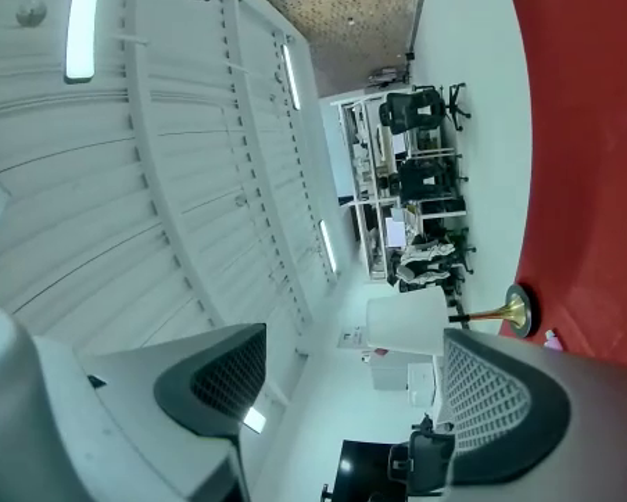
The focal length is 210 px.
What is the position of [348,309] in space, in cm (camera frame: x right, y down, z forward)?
(60.5, 105.9, 366.9)

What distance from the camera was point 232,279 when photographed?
2285mm

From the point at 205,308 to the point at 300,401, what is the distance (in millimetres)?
1793

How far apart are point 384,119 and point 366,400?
11.025 feet

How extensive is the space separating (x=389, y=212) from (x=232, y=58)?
3.328m

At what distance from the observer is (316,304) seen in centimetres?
403.1

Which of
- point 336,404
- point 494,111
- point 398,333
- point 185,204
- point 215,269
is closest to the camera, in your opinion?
point 398,333

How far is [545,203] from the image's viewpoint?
0.220 metres

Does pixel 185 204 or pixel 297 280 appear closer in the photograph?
pixel 185 204

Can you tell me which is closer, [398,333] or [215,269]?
[398,333]

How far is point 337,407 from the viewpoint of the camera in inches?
92.95

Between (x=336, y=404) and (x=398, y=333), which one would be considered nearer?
(x=398, y=333)

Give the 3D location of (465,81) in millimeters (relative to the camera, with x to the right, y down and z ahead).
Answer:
(1526, -1787, 1396)

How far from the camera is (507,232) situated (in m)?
1.275

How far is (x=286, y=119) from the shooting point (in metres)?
3.167

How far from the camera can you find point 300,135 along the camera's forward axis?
11.187ft

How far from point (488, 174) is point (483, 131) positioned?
427 mm

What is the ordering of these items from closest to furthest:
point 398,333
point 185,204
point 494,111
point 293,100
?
point 398,333
point 494,111
point 185,204
point 293,100

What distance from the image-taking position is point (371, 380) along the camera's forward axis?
97.47 inches

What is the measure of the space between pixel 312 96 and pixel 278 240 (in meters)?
2.746

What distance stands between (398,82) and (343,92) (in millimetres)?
1580

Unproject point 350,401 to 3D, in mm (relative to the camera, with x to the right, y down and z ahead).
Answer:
(383, 1904, 2359)

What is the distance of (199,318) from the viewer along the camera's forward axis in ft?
6.127
